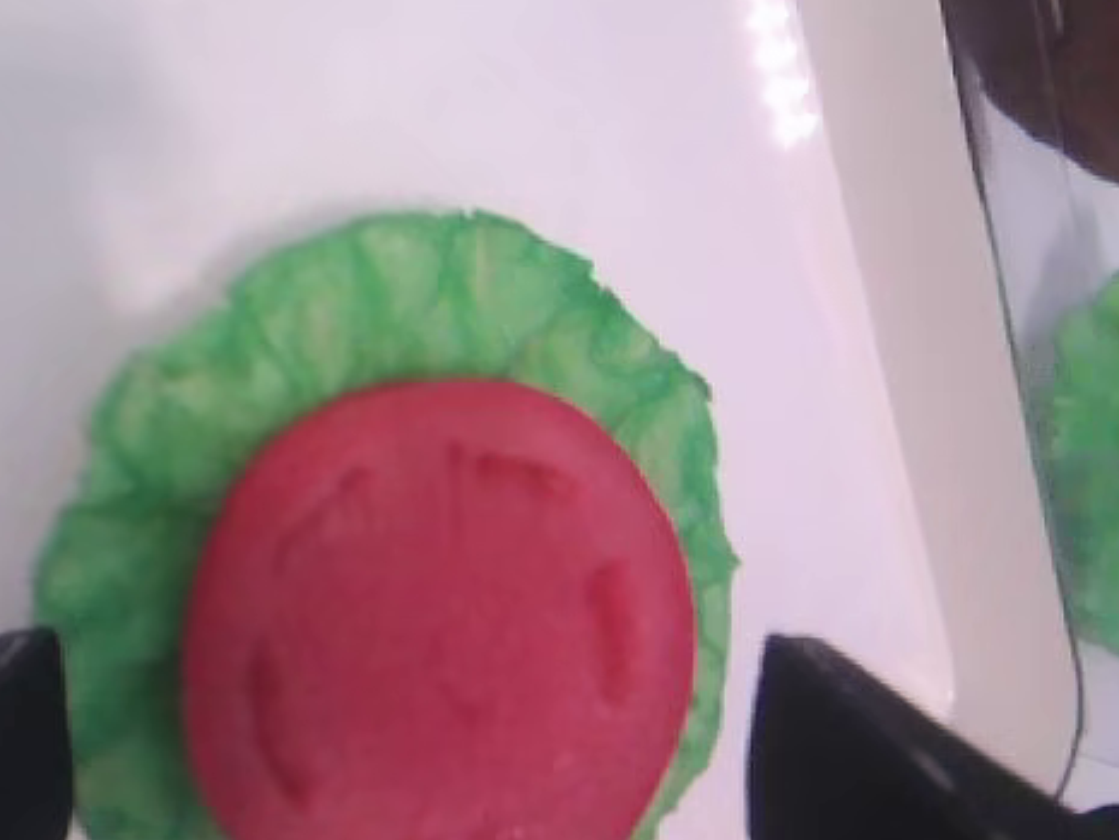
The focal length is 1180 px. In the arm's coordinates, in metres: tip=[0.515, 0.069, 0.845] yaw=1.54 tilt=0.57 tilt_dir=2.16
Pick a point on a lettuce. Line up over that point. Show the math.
Lettuce: pixel (147, 607)
Going straight down, the gripper lands at: (290, 613)
Gap right in the image ≈ -0.014 m
Gap up in the image ≈ 0.000 m
Image right, in the arm's axes = (cos(yaw), sin(yaw)) = (cos(1.54), sin(1.54)) = (0.031, 1.000)
Image up, in the arm's axes = (-sin(yaw), cos(yaw)) = (-1.000, 0.031)
Move = gap right × image right + gap up × image up = -0.014 × (0.031, 1.000) + 0.000 × (-1.000, 0.031) = (0.000, -0.014) m
Target = tip + move = (0.515, 0.069) + (0.000, -0.014) = (0.515, 0.055) m
Length of the move = √(0.000² + (-0.014)²) = 0.014 m
Lined up to begin with (within 0.02 m)? 0.014 < 0.02, so yes
